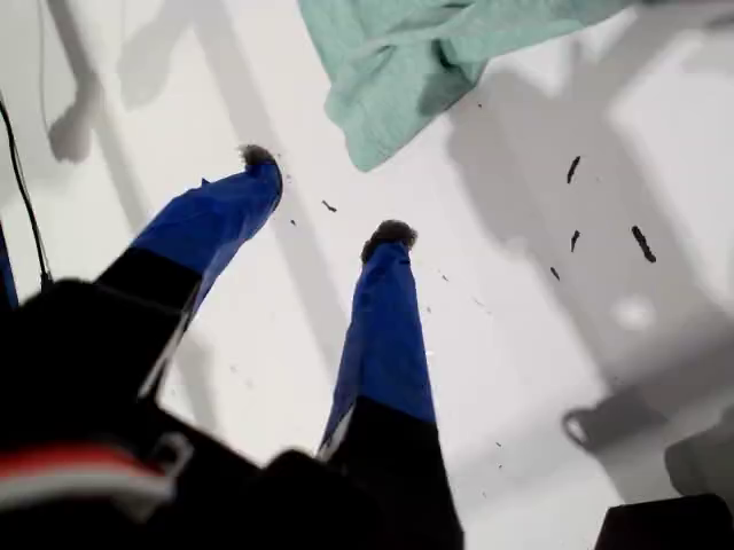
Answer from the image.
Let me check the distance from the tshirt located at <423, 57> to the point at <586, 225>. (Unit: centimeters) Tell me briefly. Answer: About 10.0cm.
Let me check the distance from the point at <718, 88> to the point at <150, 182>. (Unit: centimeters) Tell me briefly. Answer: About 33.9cm.
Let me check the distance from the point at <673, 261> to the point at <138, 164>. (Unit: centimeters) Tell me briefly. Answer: About 34.1cm.
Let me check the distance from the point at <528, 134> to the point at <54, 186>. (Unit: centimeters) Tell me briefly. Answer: About 39.9cm.
